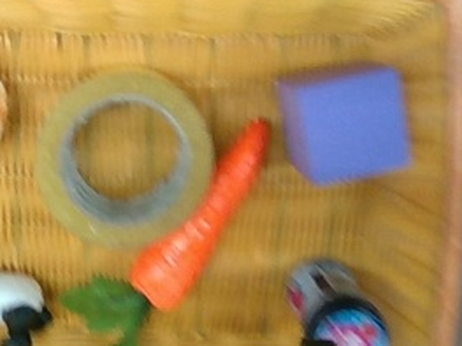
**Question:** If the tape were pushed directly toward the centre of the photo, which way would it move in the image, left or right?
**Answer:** right

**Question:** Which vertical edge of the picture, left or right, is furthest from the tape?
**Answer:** right

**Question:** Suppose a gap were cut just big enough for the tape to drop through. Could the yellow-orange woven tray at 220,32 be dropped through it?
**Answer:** no

